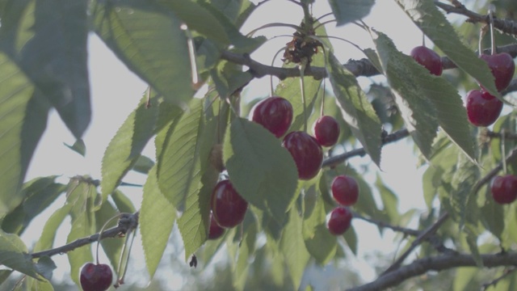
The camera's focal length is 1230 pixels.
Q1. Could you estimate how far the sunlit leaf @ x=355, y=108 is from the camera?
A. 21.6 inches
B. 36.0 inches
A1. A. 21.6 inches

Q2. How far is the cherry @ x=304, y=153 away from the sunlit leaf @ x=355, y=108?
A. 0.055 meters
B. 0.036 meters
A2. A. 0.055 meters

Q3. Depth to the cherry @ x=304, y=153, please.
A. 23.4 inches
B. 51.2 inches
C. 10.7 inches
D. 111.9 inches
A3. A. 23.4 inches

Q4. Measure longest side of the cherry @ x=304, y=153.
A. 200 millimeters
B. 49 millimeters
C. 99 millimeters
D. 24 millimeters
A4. D. 24 millimeters

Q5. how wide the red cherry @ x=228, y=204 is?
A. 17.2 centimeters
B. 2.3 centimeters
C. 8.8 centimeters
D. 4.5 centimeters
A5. B. 2.3 centimeters

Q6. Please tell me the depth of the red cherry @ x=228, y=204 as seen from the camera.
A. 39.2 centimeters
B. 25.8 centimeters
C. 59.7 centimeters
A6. C. 59.7 centimeters

